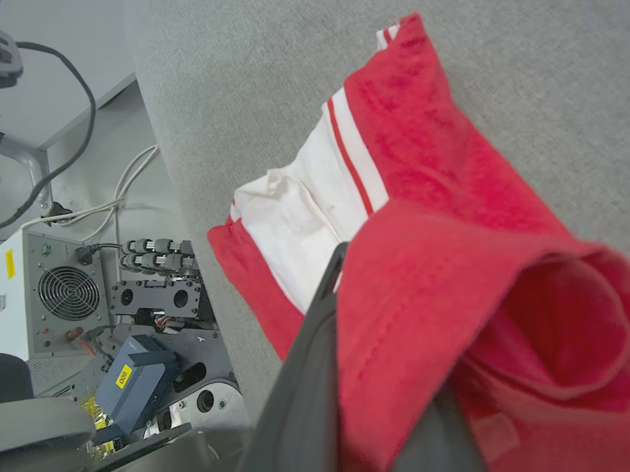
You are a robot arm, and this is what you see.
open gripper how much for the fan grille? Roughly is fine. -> Around 11 cm
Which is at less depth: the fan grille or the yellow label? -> The yellow label
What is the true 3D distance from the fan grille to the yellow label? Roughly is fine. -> Around 31 cm
